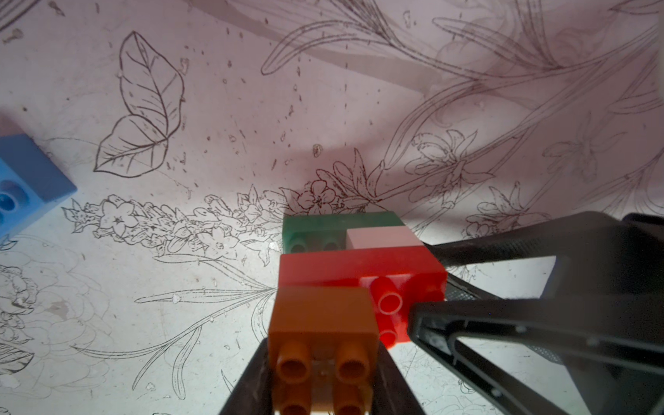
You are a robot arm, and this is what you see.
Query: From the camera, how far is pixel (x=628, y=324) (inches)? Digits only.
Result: 2.7
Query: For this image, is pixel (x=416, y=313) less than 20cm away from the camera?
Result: Yes.
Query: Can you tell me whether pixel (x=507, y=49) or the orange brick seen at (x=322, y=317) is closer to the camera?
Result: orange brick seen at (x=322, y=317)
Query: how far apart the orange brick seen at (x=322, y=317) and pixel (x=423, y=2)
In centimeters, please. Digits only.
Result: 13.2
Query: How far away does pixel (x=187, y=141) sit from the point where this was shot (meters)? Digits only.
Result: 0.128
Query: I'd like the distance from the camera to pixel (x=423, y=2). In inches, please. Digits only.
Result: 4.7
